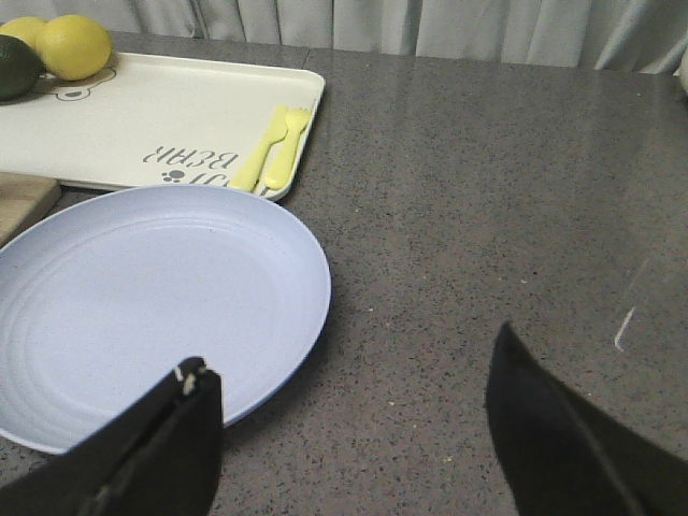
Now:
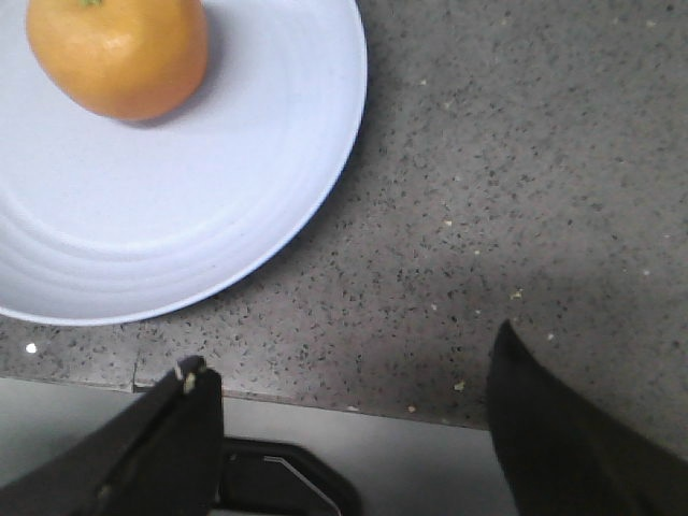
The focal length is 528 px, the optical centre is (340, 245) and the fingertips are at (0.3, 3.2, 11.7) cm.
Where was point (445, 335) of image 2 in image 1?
[392, 493]
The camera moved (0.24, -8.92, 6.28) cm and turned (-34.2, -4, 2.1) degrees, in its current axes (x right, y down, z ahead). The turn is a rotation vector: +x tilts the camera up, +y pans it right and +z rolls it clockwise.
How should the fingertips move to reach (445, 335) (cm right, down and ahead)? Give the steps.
In image 1: (392, 493)
Lens distortion: small
Without the rotation = (392, 493) rotated by (34.2, 4, -2.1) degrees = (427, 159)
Parallax in y = 159 - 335 = -176 px
Pixels from centre = 159 - 245 = -86 px
Depth = (focal length × move down - pixels from centre × move ahead) / parallax = (528 × (-8.92) - (-86) × 6.28) / (-176) = (-4709.76 - (-540.08)) / (-176) = -4169.68 / (-176) = 23.7 cm
Right of the camera = (x - centre x) × depth / focal length = (445 - 340) × 23.7 / 528 = 4.7 cm
Down from the camera = (y - centre y) × depth / focal length = (335 - 245) × 23.7 / 528 = 4.0 cm
From the fingertips = (right, down, depth) - fingertips = (4.7, 4.0, 23.7) - (0.3, 3.2, 11.7) = (4.4, 0.8, 12.0) cm
Between the fingers? no
